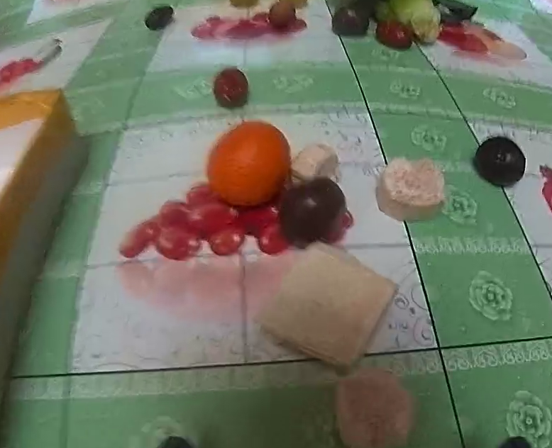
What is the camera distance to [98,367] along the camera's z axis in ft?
0.461

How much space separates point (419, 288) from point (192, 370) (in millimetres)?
89

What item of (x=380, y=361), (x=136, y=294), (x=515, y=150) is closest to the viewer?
(x=380, y=361)

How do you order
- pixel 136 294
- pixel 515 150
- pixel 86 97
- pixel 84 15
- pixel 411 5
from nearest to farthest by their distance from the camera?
pixel 136 294 → pixel 515 150 → pixel 86 97 → pixel 411 5 → pixel 84 15

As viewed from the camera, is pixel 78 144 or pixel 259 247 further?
pixel 78 144

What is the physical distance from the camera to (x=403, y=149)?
0.697 ft

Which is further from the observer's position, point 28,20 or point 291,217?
point 28,20

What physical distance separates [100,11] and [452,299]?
42.6 cm

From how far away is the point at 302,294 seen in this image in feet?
0.412

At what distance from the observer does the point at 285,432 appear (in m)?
0.123

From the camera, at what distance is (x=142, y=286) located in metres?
0.162

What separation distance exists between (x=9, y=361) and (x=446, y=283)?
17.2 centimetres

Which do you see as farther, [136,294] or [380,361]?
[136,294]

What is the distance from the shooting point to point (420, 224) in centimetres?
17.8

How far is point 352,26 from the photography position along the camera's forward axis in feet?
0.980

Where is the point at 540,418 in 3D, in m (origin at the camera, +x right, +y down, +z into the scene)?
(0.092, 0.065, 0.120)

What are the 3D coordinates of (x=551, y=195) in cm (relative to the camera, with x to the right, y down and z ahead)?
(14.1, -2.2, 19.5)

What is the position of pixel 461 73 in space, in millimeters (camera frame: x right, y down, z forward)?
(123, -112, 275)

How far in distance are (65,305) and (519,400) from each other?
17.5 centimetres

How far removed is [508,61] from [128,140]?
0.284m

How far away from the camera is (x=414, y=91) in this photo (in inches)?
9.93

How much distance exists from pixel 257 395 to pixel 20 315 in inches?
3.96

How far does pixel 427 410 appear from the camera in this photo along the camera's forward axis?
12.6 cm
